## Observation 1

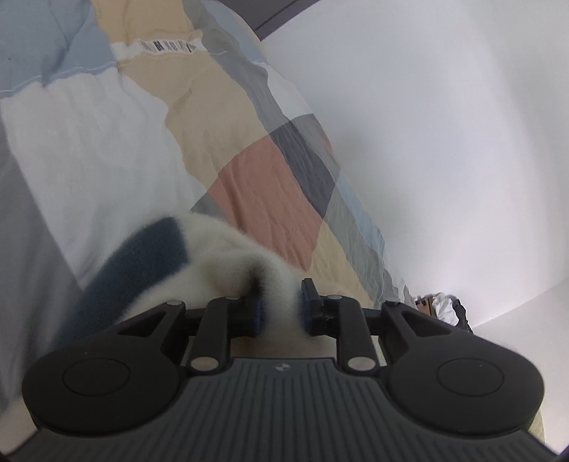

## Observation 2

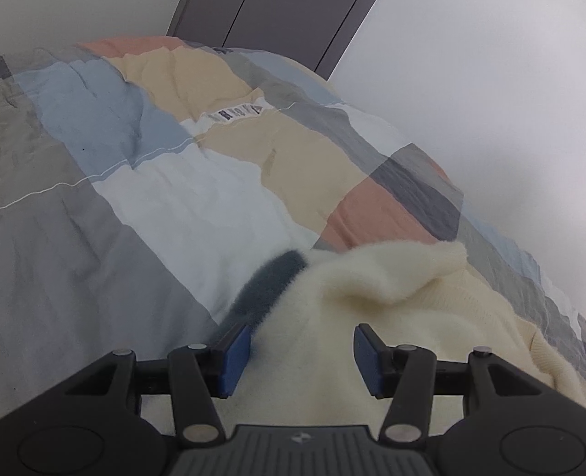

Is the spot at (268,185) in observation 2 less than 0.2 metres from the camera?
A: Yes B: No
B
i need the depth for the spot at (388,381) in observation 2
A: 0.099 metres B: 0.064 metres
A
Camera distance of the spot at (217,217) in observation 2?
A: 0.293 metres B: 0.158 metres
A
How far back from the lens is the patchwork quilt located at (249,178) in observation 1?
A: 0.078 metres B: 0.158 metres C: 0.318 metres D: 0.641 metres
C
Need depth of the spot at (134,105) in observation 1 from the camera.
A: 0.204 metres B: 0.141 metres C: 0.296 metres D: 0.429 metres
A
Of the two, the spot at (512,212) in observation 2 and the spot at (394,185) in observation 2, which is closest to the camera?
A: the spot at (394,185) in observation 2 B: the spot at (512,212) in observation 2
A
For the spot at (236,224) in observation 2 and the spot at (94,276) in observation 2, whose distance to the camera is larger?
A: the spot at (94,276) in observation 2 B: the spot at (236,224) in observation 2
B
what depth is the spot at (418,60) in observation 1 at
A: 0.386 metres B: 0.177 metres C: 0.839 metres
C
